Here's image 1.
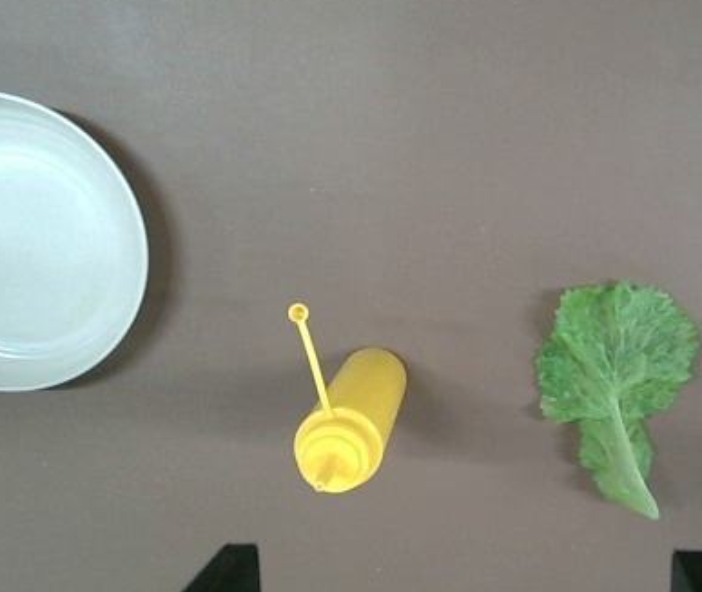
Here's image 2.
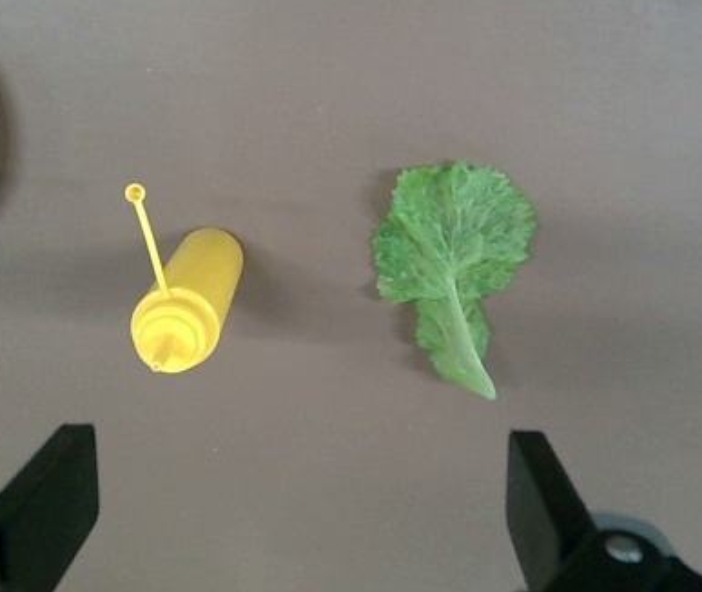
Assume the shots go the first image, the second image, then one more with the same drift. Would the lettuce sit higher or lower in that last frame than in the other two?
higher
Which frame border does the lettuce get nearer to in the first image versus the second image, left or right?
right
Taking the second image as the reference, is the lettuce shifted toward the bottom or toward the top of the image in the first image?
toward the bottom
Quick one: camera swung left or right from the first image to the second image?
right
